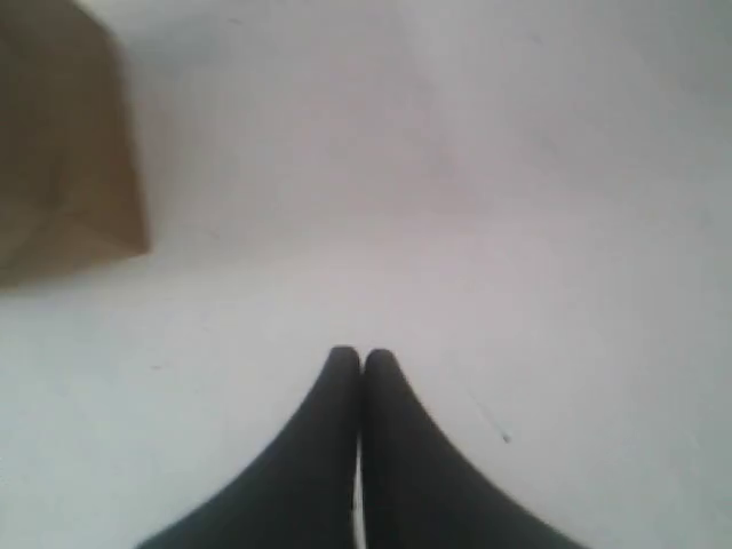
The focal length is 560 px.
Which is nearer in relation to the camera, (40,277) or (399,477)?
(399,477)

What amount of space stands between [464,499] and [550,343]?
0.221 metres

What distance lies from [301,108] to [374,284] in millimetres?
117

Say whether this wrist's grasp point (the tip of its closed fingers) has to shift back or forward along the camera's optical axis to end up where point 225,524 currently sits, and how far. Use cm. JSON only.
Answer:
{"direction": "back", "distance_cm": 5.9}

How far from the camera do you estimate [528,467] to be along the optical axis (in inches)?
10.21

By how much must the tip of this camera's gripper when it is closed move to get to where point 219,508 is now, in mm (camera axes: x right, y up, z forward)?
(-16, 2, -55)

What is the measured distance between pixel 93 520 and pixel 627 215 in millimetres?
307

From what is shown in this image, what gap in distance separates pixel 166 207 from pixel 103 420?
119mm

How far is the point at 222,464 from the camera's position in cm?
28.0

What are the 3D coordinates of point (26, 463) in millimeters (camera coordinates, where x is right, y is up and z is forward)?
(-174, -110, 293)

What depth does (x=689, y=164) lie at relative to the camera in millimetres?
294

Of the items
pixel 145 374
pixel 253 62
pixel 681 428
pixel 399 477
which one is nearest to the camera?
pixel 399 477

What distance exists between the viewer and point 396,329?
0.947ft

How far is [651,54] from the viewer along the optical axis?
31.5 centimetres

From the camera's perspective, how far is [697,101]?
303 mm

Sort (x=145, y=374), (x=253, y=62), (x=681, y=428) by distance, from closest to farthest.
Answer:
1. (x=681, y=428)
2. (x=145, y=374)
3. (x=253, y=62)

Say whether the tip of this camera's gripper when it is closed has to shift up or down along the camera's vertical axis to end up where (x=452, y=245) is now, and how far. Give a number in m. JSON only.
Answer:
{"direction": "up", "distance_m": 0.035}

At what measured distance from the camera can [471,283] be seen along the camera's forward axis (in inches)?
11.44

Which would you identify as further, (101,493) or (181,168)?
(181,168)

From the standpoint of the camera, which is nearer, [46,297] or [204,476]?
[204,476]

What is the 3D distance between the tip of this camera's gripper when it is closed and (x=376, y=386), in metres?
0.020

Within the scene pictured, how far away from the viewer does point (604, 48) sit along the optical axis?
1.047ft

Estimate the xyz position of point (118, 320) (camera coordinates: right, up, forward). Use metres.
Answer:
(-0.135, -0.038, 0.311)

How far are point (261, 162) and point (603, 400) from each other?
21.9 centimetres

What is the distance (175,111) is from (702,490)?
1.108 feet

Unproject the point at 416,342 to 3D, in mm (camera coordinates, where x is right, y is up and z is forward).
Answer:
(26, -46, 285)

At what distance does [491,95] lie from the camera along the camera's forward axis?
0.321 metres
